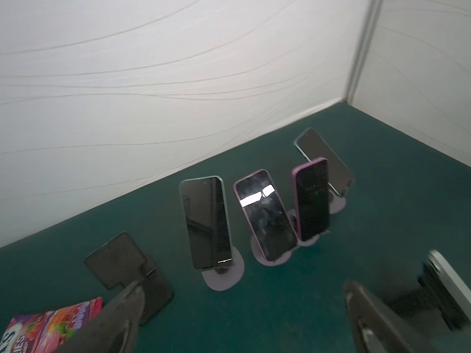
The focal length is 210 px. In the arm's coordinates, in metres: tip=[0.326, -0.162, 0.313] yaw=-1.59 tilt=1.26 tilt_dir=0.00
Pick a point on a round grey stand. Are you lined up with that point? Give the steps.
Round grey stand: at (219, 282)
Spot straight below the gripper: below the image
Error right in the image ≈ -0.062 m
Error up in the image ≈ 0.119 m
Image right, in the arm's axes = (cos(yaw), sin(yaw)) = (cos(-1.59), sin(-1.59)) = (-0.019, -1.000)
Image up, in the arm's axes = (-sin(yaw), cos(yaw)) = (1.000, -0.019)
Move = error right × image right + error up × image up = -0.062 × (-0.019, -1.000) + 0.119 × (1.000, -0.019) = (0.120, 0.060) m
New position = tip + move = (0.326, -0.162) + (0.120, 0.060) = (0.446, -0.102) m
Length of the move = √(0.120² + 0.060²) = 0.134 m
Lined up (within 0.02 m)? 0.134 ≥ 0.02, so no
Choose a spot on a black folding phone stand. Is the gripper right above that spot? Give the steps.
Black folding phone stand: at (119, 264)
Spot straight below the gripper: below the image
Error right in the image ≈ -0.214 m
Error up in the image ≈ 0.118 m
Image right, in the arm's axes = (cos(yaw), sin(yaw)) = (cos(-1.59), sin(-1.59)) = (-0.019, -1.000)
Image up, in the arm's axes = (-sin(yaw), cos(yaw)) = (1.000, -0.019)
Move = error right × image right + error up × image up = -0.214 × (-0.019, -1.000) + 0.118 × (1.000, -0.019) = (0.122, 0.212) m
New position = tip + move = (0.326, -0.162) + (0.122, 0.212) = (0.448, 0.050) m
Length of the move = √(0.122² + 0.212²) = 0.245 m
Lined up (within 0.02 m)? 0.245 ≥ 0.02, so no
